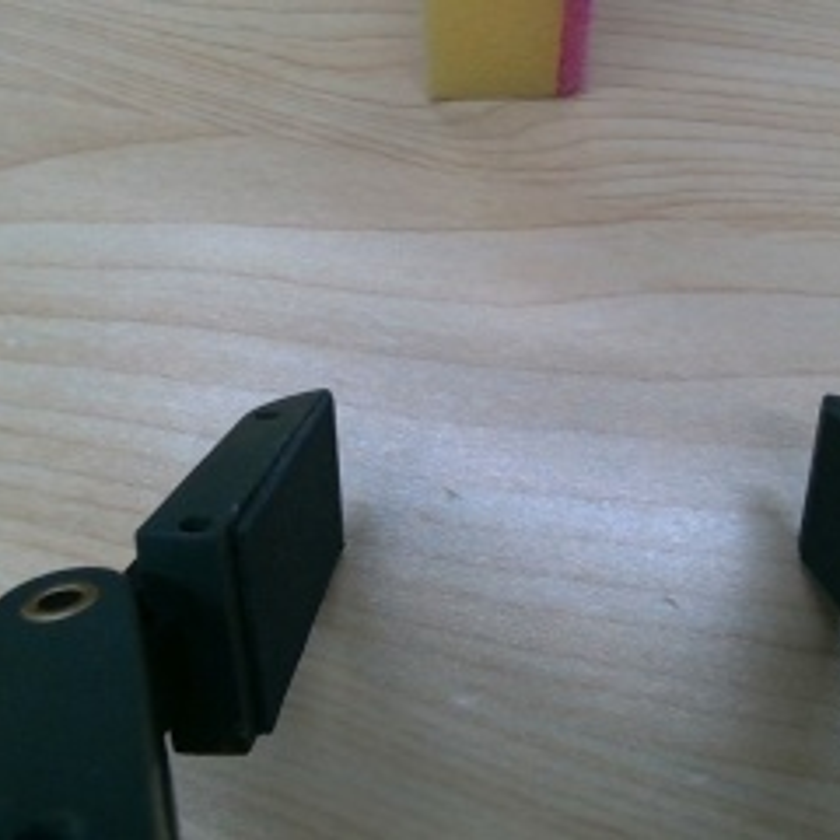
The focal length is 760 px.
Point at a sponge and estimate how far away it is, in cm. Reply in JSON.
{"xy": [509, 43], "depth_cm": 13.8}
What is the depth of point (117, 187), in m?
0.14
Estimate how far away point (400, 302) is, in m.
0.13
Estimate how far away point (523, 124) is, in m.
0.15
